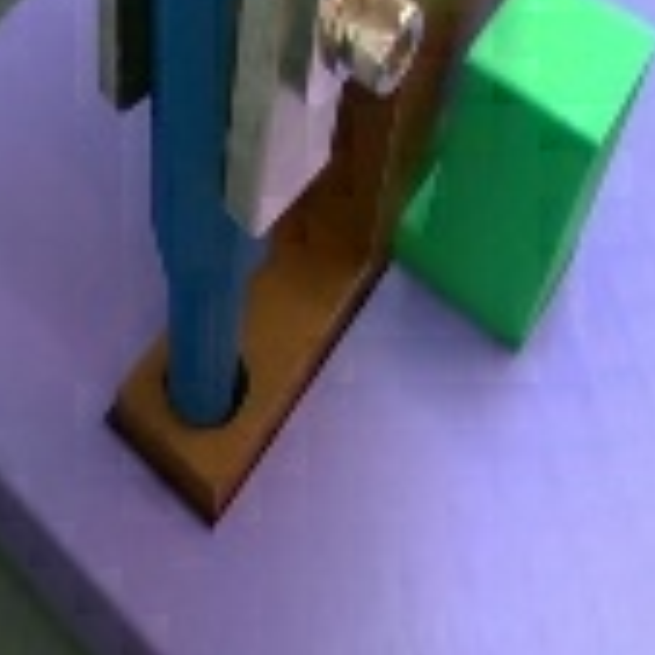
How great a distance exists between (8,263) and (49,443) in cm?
4.3

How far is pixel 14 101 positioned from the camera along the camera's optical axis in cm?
25.2

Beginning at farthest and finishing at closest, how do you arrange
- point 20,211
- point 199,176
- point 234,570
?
point 20,211 → point 234,570 → point 199,176

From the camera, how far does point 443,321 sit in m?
0.24

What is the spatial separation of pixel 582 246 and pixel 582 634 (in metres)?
0.08

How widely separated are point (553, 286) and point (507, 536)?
0.171 ft

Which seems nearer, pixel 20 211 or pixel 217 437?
pixel 217 437

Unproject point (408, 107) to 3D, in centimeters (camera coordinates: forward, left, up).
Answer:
(20.0, -1.7, 3.5)

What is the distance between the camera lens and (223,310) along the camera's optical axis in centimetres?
17.7

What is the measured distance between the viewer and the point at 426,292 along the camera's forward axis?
23.9 centimetres

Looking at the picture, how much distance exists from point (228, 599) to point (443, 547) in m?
0.05

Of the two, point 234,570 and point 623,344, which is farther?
point 623,344

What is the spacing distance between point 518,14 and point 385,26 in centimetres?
9.6

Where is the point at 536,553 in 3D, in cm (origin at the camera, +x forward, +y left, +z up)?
(21.1, -4.4, -3.7)

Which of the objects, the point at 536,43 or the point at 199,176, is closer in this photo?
the point at 199,176

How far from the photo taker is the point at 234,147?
0.14 m

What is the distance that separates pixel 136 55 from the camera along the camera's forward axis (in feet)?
0.48

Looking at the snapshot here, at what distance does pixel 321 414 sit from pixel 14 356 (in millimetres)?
76

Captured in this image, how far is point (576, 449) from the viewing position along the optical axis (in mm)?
224

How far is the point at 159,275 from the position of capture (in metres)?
0.23

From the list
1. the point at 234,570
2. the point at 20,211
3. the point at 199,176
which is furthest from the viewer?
the point at 20,211

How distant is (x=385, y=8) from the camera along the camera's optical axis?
11.7 cm

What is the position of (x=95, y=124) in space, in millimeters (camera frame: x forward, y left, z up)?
(252, 66, 44)
